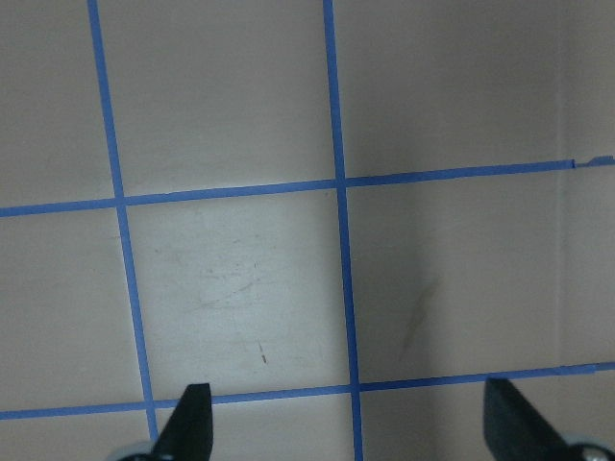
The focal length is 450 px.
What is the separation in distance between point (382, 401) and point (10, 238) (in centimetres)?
45.7

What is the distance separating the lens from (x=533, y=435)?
11.2cm

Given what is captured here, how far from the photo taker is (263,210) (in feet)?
1.589

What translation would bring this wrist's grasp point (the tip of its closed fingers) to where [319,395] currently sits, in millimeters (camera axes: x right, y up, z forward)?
(-1, -133, 359)

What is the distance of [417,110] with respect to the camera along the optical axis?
1.542ft

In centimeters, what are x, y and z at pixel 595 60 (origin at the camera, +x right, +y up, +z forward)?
(29.9, 18.0, 46.5)

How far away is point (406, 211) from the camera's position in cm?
48.7

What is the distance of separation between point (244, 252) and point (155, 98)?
18.6 centimetres

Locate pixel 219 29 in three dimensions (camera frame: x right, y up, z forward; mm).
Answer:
(-92, 207, 454)

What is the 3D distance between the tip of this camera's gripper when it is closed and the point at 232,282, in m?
0.351

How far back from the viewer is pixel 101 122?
467 millimetres

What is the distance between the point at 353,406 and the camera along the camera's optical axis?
1.715 feet

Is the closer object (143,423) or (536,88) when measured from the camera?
(536,88)

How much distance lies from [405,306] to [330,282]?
0.294 ft

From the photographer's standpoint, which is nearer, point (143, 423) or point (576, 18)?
point (576, 18)

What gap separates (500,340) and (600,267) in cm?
13.8

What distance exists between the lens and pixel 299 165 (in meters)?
0.477

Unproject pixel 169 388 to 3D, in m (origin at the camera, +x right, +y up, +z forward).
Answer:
(-0.163, -0.181, 0.516)

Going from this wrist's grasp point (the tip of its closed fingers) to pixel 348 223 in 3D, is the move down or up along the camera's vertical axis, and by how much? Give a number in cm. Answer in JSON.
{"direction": "up", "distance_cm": 6.7}

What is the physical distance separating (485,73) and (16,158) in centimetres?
50.2

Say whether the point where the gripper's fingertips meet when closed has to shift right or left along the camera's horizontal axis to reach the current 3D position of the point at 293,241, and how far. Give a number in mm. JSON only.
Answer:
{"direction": "left", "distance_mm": 31}

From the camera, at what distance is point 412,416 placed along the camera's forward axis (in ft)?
1.726

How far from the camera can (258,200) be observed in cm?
48.3

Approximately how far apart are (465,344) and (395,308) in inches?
3.66

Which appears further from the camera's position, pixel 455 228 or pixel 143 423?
pixel 143 423
